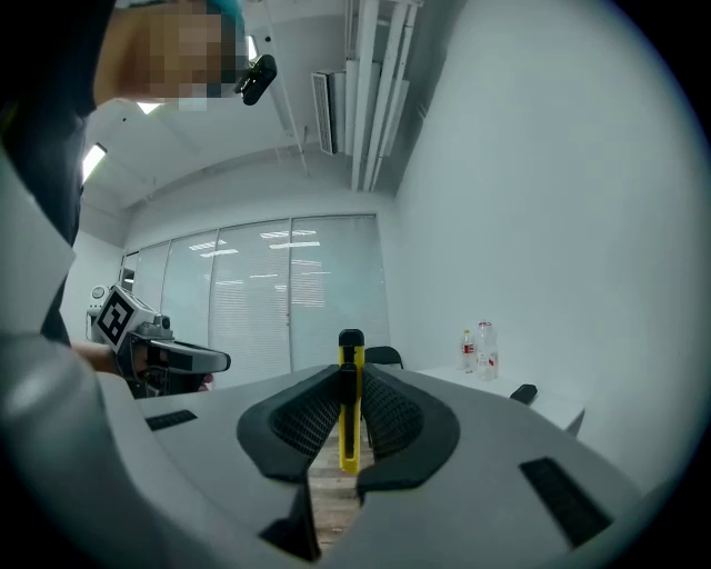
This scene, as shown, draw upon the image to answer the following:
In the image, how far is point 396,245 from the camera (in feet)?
6.786

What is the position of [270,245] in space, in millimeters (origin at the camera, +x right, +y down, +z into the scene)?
(-1106, -498, 2054)

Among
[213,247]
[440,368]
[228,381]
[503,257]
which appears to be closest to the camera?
[503,257]

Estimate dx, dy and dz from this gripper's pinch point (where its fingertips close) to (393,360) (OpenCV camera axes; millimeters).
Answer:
(428, 778, 1562)

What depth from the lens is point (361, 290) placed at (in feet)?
6.460

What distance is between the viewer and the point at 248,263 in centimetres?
199.1

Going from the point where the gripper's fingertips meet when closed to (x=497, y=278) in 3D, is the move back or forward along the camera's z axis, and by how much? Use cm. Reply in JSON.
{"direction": "forward", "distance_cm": 57.0}

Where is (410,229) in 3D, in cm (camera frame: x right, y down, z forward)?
(62.6, -59.4, 176.9)

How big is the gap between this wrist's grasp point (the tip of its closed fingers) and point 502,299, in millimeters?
897

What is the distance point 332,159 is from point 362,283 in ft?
6.871

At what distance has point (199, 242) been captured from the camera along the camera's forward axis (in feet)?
6.661

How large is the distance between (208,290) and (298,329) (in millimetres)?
1435

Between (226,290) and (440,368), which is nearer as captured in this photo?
(440,368)

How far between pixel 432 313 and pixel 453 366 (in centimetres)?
48.1

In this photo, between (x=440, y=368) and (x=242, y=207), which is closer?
(x=440, y=368)

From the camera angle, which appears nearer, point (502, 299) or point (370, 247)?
point (502, 299)

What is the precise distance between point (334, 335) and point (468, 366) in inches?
53.80

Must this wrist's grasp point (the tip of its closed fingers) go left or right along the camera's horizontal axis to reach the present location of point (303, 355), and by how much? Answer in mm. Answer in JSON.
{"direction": "left", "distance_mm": 569}

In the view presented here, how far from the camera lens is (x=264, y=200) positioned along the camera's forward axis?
217.3 centimetres

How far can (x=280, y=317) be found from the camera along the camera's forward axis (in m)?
1.867

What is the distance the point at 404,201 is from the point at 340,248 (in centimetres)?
98.7

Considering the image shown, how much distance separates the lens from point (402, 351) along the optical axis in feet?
5.865

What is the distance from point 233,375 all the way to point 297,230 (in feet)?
6.680

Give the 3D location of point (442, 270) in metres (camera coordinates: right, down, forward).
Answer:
(0.670, -0.092, 1.183)

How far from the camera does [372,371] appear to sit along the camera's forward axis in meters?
0.095

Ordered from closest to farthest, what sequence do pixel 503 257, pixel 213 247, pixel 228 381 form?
1. pixel 503 257
2. pixel 228 381
3. pixel 213 247

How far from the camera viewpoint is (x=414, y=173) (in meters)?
1.509
